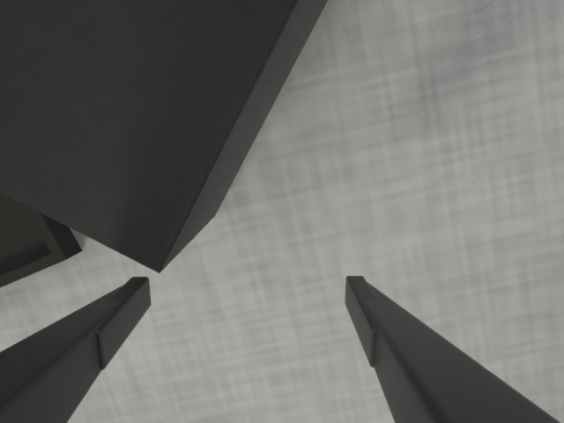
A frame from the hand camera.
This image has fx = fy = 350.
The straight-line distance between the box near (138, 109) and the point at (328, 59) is 10.9 cm.
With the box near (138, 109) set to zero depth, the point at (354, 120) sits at 8.1 cm.
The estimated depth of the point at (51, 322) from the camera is 20.5 cm.
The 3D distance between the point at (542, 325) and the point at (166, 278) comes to 21.5 cm.
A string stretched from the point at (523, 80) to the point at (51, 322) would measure 28.8 cm.
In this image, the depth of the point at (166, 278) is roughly 19.9 cm.
